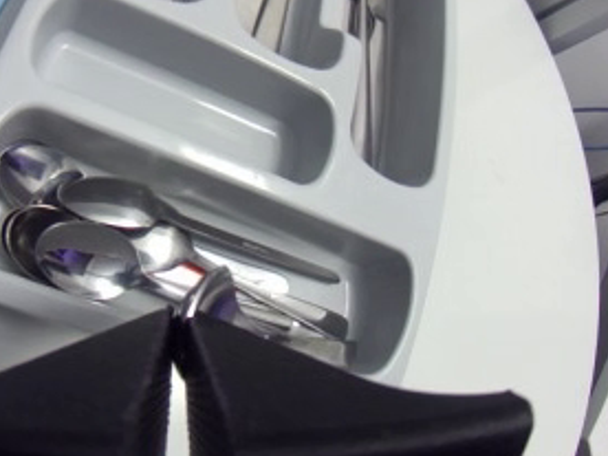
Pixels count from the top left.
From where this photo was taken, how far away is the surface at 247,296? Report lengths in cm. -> 21.5 cm
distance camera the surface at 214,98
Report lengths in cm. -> 21.5 cm
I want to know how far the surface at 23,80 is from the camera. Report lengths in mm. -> 143 mm
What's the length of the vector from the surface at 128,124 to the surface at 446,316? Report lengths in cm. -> 21.7 cm
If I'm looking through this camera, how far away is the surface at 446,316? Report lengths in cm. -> 29.4 cm
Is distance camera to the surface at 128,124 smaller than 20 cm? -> Yep
